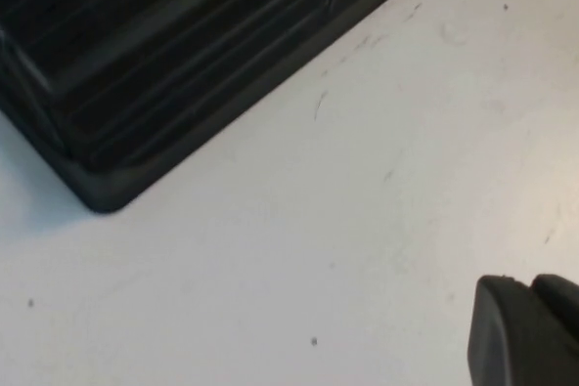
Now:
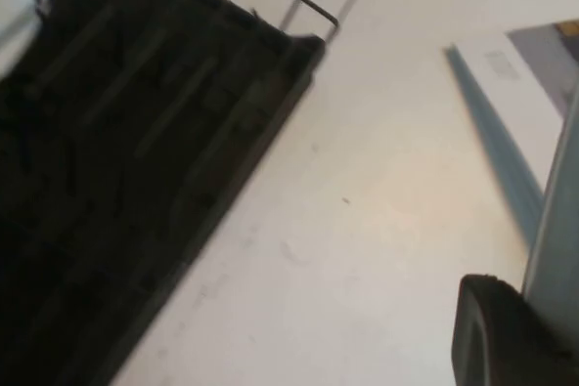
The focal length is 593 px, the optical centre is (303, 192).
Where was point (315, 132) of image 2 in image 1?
out of view
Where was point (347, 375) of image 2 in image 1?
[451, 102]
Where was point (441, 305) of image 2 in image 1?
[560, 74]
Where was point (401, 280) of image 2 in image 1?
[525, 48]
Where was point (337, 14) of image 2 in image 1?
out of view
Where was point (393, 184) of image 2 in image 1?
out of view
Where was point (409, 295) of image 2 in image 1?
[529, 60]
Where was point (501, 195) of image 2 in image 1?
out of view
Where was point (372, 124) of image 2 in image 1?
out of view
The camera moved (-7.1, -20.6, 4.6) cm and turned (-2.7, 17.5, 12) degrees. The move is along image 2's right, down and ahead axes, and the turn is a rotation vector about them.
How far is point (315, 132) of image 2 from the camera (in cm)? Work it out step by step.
Match in image 1: out of view, so can't triangulate
Depth: about 45.7 cm
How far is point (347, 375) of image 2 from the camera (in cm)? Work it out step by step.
Match in image 1: (451, 102)
Lens distortion: small
Corrected for the turn = (451, 102) rotated by (2.7, -17.5, -12) degrees = (244, 66)
Parallax in y = 66 - 375 = -309 px
Pixels from centre = 66 - 192 = -126 px
Depth = (focal length * move down - pixels from centre * move ahead) / parallax = (593 * (-20.6) - (-126) * 4.6) / (-309) = (-12215.8 - (-579.6)) / (-309) = -11636.2 / (-309) = 37.7 cm
